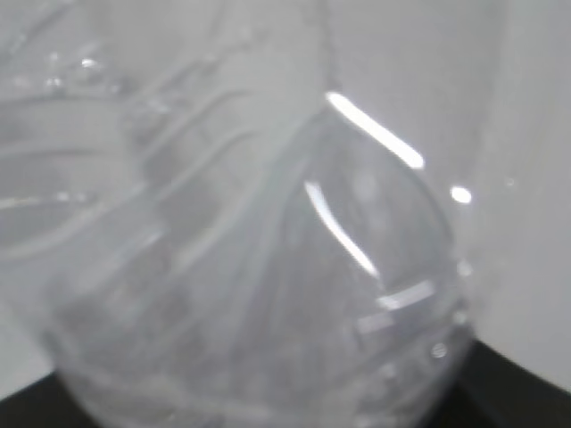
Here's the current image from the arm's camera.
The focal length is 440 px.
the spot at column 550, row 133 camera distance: 0.312 meters
